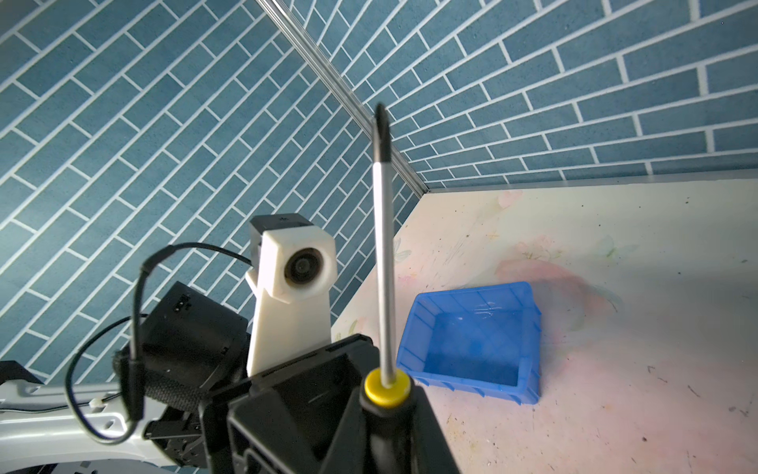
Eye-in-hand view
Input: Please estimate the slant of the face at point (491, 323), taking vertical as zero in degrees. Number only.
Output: 89
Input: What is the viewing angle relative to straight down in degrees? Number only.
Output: 66
